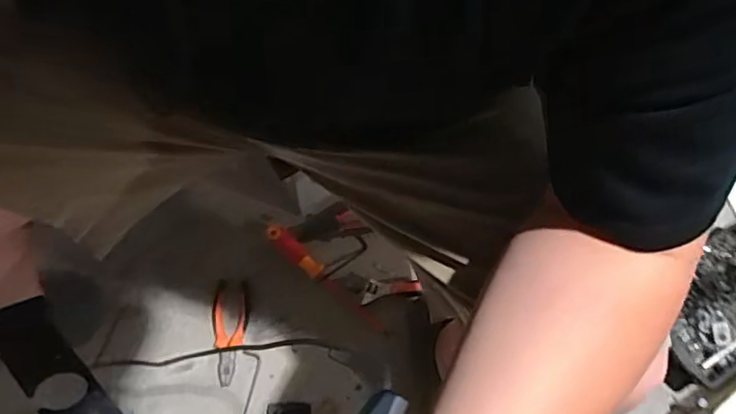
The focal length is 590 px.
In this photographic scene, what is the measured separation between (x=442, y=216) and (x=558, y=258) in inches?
5.48

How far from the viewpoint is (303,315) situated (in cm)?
92.0

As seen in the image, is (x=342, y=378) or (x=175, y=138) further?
(x=342, y=378)

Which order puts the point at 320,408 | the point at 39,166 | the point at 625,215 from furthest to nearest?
the point at 320,408
the point at 39,166
the point at 625,215

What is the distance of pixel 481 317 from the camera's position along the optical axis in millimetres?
366

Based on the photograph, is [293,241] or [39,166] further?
[293,241]

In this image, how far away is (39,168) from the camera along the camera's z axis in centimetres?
51.3

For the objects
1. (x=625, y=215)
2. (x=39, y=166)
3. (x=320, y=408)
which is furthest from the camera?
(x=320, y=408)

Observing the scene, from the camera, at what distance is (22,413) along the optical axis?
84.5 cm

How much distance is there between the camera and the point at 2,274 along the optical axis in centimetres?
60.4

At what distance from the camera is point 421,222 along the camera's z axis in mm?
481

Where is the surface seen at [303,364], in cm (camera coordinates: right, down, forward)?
(-9.7, 23.9, 90.1)

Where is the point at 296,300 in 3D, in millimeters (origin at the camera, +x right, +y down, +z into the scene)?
(-112, 147, 927)

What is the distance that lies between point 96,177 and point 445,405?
1.254 feet

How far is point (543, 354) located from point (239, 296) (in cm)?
66.2

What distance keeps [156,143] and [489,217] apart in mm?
305

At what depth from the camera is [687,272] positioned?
1.138 ft

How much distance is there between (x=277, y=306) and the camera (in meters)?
0.921

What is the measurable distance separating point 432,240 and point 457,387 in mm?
146

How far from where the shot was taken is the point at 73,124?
0.503 m

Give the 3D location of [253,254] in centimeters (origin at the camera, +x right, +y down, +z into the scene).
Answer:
(-18.1, 7.6, 94.3)

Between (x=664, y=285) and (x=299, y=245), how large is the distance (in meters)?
0.660

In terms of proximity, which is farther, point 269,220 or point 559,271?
point 269,220
